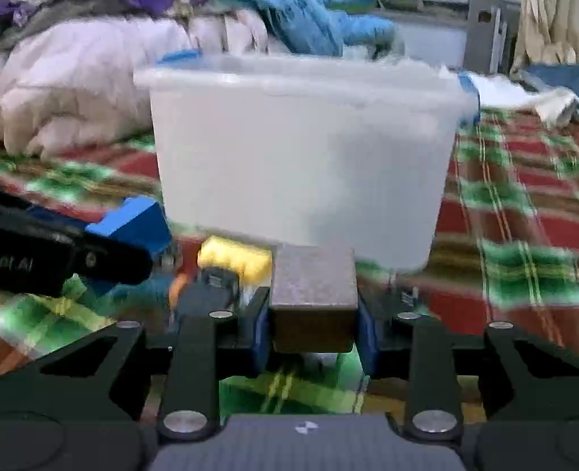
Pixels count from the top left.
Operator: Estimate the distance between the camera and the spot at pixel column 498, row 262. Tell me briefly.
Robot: Looks like 325 millimeters.
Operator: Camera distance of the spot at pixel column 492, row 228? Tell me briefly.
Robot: I'd say 378 millimeters.
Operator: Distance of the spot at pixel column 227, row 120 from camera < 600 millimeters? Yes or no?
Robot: yes
